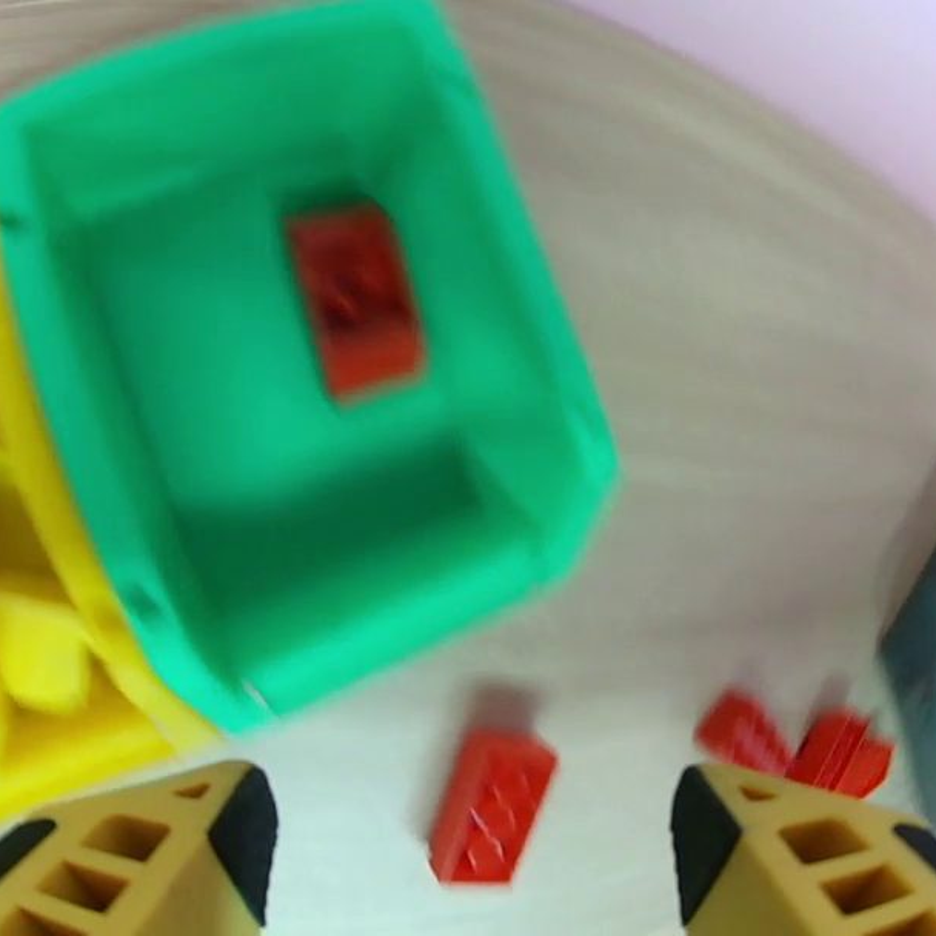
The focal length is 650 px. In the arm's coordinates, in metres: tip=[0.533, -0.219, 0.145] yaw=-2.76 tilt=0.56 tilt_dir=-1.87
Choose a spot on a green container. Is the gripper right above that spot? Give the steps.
Green container: pixel (290, 541)
Where the gripper would land: (354, 639)
Error right in the image ≈ -0.012 m
Error up in the image ≈ 0.022 m
Image right, in the arm's axes = (cos(yaw), sin(yaw)) = (cos(-2.76), sin(-2.76)) = (-0.928, -0.372)
Image up, in the arm's axes = (-sin(yaw), cos(yaw)) = (0.372, -0.928)
Move = error right × image right + error up × image up = -0.012 × (-0.928, -0.372) + 0.022 × (0.372, -0.928) = (0.019, -0.016) m
New position = tip + move = (0.533, -0.219) + (0.019, -0.016) = (0.552, -0.235) m
Length of the move = √(0.019² + (-0.016)²) = 0.025 m
Lined up (within 0.02 m)? 0.025 ≥ 0.02, so no
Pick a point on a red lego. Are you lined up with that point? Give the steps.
Red lego: pixel (504, 772)
Where the gripper would land: (354, 639)
Error right in the image ≈ 0.057 m
Error up in the image ≈ -0.065 m
Image right, in the arm's axes = (cos(yaw), sin(yaw)) = (cos(-2.76), sin(-2.76)) = (-0.928, -0.372)
Image up, in the arm's axes = (-sin(yaw), cos(yaw)) = (0.372, -0.928)
Move = error right × image right + error up × image up = 0.057 × (-0.928, -0.372) + (-0.065) × (0.372, -0.928) = (-0.077, 0.039) m
New position = tip + move = (0.533, -0.219) + (-0.077, 0.039) = (0.456, -0.180) m
Length of the move = √((-0.077)² + 0.039²) = 0.086 m
Lined up (within 0.02 m)? 0.086 ≥ 0.02, so no
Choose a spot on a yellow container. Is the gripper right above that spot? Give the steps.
Yellow container: pixel (3, 690)
Where the gripper would land: (354, 639)
Error right in the image ≈ -0.106 m
Error up in the image ≈ -0.014 m
Image right, in the arm's axes = (cos(yaw), sin(yaw)) = (cos(-2.76), sin(-2.76)) = (-0.928, -0.372)
Image up, in the arm's axes = (-sin(yaw), cos(yaw)) = (0.372, -0.928)
Move = error right × image right + error up × image up = -0.106 × (-0.928, -0.372) + (-0.014) × (0.372, -0.928) = (0.093, 0.052) m
New position = tip + move = (0.533, -0.219) + (0.093, 0.052) = (0.626, -0.167) m
Length of the move = √(0.093² + 0.052²) = 0.107 m
Lined up (within 0.02 m)? 0.107 ≥ 0.02, so no
